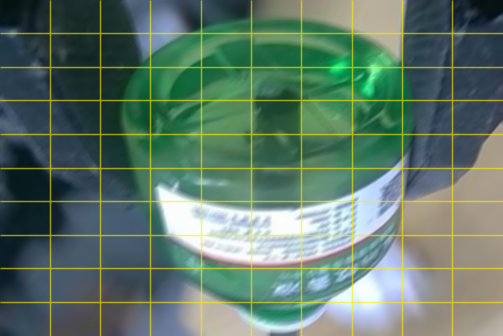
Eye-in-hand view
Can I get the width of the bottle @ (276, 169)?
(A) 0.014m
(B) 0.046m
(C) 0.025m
B
